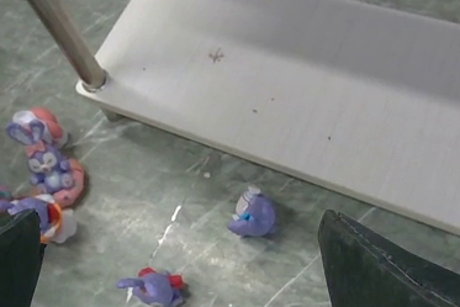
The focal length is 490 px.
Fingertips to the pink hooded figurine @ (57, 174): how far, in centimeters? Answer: 40.0
